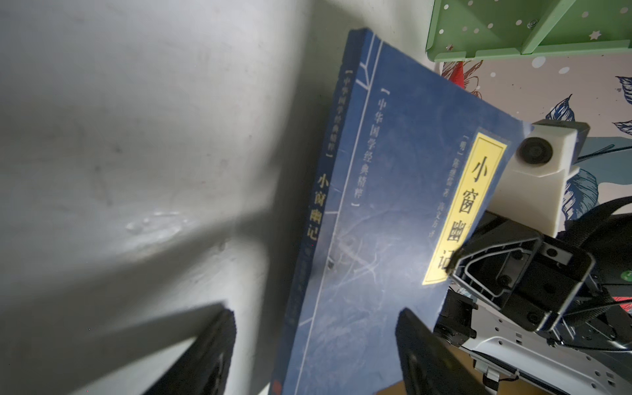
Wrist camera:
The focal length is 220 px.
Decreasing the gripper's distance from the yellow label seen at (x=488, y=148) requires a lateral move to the right.
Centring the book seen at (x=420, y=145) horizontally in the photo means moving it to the left.
